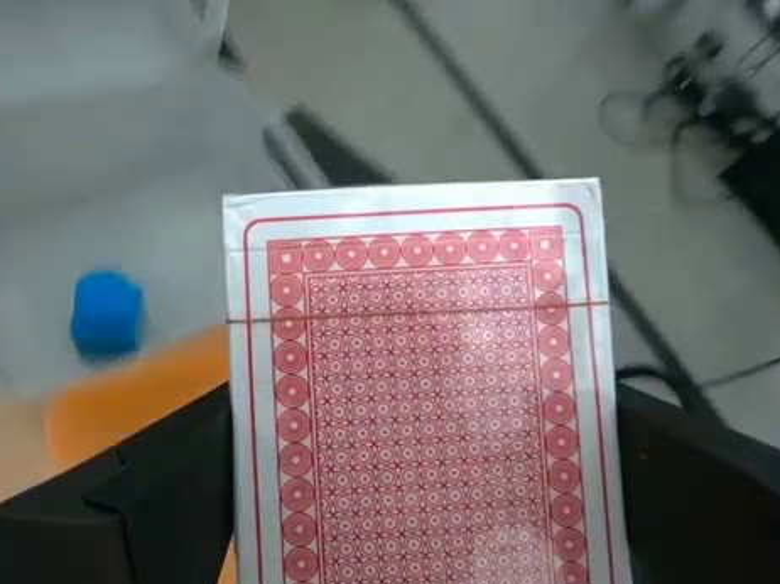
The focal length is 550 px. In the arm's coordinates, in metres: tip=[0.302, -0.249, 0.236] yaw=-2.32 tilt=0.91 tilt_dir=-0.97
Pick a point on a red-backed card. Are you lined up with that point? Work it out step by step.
Red-backed card: pixel (422, 370)
Spot straight below the gripper: (420, 400)
Error right in the image ≈ -0.007 m
Error up in the image ≈ -0.003 m
Image right, in the arm's axes = (cos(yaw), sin(yaw)) = (cos(-2.32), sin(-2.32)) = (-0.681, -0.732)
Image up, in the arm's axes = (-sin(yaw), cos(yaw)) = (0.732, -0.681)
Move = error right × image right + error up × image up = -0.007 × (-0.681, -0.732) + (-0.003) × (0.732, -0.681) = (0.003, 0.007) m
New position = tip + move = (0.302, -0.249) + (0.003, 0.007) = (0.305, -0.242) m
Distance to move = √(0.003² + 0.007²) = 0.008 m
Lined up (within 0.02 m)? 0.008 < 0.02, so yes
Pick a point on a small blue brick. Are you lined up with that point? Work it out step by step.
Small blue brick: pixel (107, 304)
Spot straight below the gripper: (420, 400)
Error right in the image ≈ -0.099 m
Error up in the image ≈ 0.096 m
Image right, in the arm's axes = (cos(yaw), sin(yaw)) = (cos(-2.32), sin(-2.32)) = (-0.681, -0.732)
Image up, in the arm's axes = (-sin(yaw), cos(yaw)) = (0.732, -0.681)
Move = error right × image right + error up × image up = -0.099 × (-0.681, -0.732) + 0.096 × (0.732, -0.681) = (0.138, 0.007) m
New position = tip + move = (0.302, -0.249) + (0.138, 0.007) = (0.440, -0.242) m
Distance to move = √(0.138² + 0.007²) = 0.138 m
Lined up (within 0.02 m)? 0.138 ≥ 0.02, so no
